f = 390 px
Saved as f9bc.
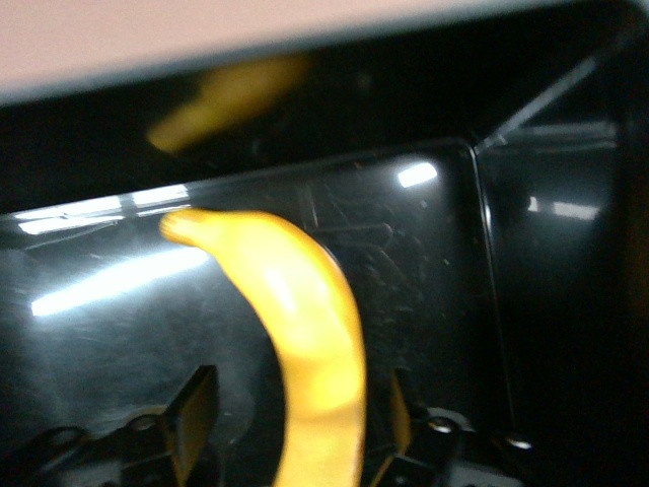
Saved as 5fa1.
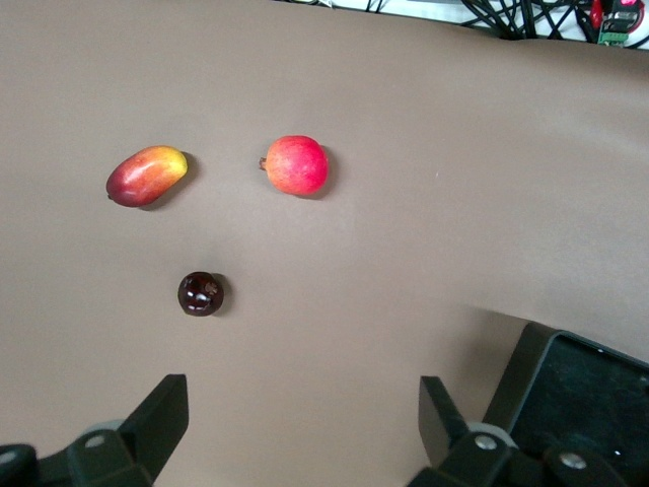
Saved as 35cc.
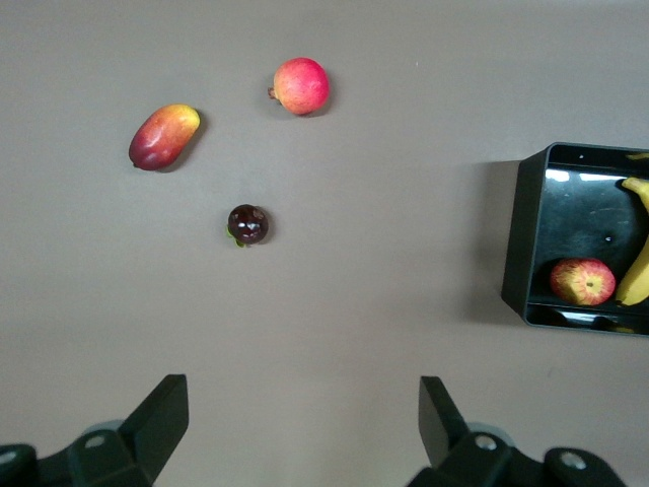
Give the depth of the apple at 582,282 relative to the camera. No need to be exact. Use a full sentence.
The photo places the apple at 582,282 at a depth of 21 inches.
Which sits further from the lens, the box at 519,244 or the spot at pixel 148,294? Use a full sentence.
In terms of distance to the camera, between the spot at pixel 148,294 and the box at 519,244 the larger belongs to the spot at pixel 148,294.
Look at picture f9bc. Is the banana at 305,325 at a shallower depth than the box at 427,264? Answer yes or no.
yes
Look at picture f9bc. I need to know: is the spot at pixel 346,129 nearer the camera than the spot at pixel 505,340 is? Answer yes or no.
yes
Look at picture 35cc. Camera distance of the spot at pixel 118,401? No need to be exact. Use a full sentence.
Seen from the camera, the spot at pixel 118,401 lies at a depth of 26 inches.
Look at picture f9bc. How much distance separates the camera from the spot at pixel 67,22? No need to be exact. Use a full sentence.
The estimated depth of the spot at pixel 67,22 from the camera is 7 inches.
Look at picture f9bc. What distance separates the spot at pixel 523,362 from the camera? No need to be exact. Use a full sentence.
The distance from the camera to the spot at pixel 523,362 is 7 inches.
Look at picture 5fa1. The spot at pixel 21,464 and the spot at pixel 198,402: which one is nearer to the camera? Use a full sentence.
Between the spot at pixel 21,464 and the spot at pixel 198,402, the one more in the foreground is the spot at pixel 21,464.
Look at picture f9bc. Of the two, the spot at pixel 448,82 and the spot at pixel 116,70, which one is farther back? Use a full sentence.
Comparing the spot at pixel 116,70 and the spot at pixel 448,82, the more distant object is the spot at pixel 448,82.
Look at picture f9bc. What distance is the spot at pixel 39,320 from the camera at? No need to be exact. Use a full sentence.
The estimated depth of the spot at pixel 39,320 from the camera is 8 inches.
